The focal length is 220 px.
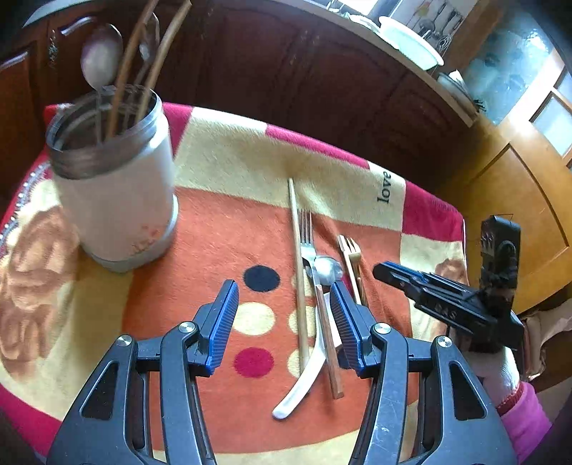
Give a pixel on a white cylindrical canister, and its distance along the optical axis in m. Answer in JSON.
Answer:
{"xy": [116, 182], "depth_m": 0.095}

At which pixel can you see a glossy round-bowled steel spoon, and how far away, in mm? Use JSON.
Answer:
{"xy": [327, 270], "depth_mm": 239}

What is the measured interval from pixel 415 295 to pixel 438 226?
11.24 inches

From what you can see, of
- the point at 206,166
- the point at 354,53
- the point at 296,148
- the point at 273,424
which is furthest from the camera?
the point at 354,53

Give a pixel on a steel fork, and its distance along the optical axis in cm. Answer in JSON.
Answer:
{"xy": [306, 233], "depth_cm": 25.8}

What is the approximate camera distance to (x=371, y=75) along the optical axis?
2.202 feet

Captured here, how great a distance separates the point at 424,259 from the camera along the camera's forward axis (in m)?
0.33

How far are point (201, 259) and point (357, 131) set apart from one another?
98.3 centimetres

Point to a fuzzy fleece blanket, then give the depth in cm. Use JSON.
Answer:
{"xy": [229, 150], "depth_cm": 24.0}

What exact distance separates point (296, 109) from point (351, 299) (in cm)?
94.1

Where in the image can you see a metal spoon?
(102, 57)

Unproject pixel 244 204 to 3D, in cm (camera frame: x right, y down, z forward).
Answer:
(-4.4, -3.4, 24.5)

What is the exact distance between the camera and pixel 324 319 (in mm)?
202

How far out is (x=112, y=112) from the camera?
10.4 centimetres

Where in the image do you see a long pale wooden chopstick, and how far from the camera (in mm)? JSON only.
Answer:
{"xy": [299, 272], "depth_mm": 228}

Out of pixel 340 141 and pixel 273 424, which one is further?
pixel 340 141

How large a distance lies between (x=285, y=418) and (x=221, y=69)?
1006 mm

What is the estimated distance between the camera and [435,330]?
0.26m

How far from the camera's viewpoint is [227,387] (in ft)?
0.49

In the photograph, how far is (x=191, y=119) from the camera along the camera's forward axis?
22.1 centimetres

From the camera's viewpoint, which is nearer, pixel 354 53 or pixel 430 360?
pixel 430 360

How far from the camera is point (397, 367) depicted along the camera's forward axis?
0.187ft

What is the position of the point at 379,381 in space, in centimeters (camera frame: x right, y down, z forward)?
(3.0, 4.7, 5.4)
